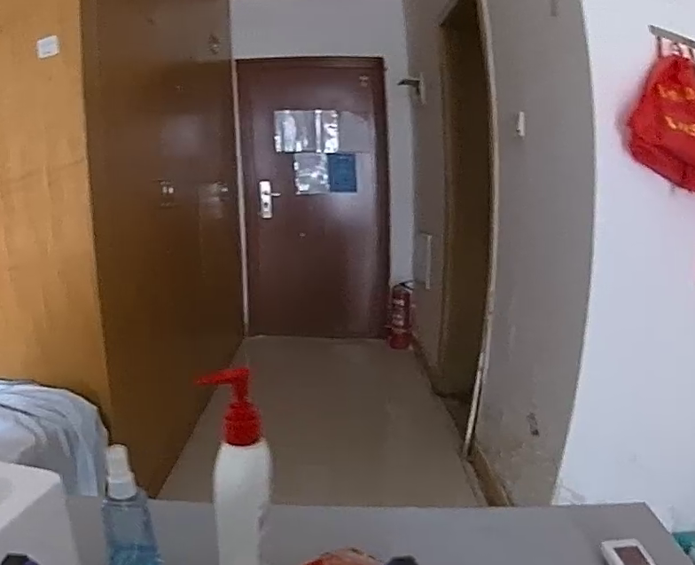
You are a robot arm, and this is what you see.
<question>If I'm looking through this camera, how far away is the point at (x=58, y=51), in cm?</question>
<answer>~121.9 cm.</answer>
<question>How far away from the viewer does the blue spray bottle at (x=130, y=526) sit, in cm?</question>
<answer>~38.1 cm.</answer>
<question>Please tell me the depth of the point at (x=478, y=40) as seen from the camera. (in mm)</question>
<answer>~2503 mm.</answer>
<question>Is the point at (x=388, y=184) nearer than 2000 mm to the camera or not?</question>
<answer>No.</answer>
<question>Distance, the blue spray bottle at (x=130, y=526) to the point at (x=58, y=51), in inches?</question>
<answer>~51.7 in.</answer>
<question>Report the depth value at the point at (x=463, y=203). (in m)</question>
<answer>~2.714 m.</answer>
